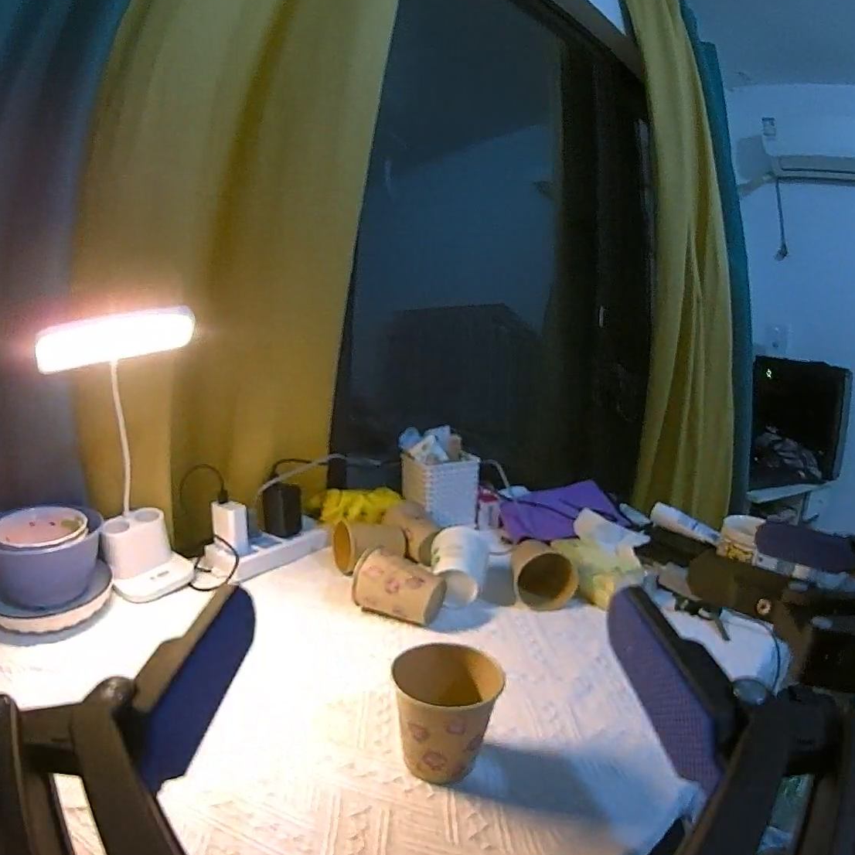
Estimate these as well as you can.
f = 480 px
> Numbering the items starting from the image's right edge, which gets number 1, the desk lamp or the white cup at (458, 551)? Format: JSON
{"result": "the white cup"}
> If the white cup tows the desk lamp behind it, which way is the pair heading in the image, left or right? Format: JSON
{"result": "right"}
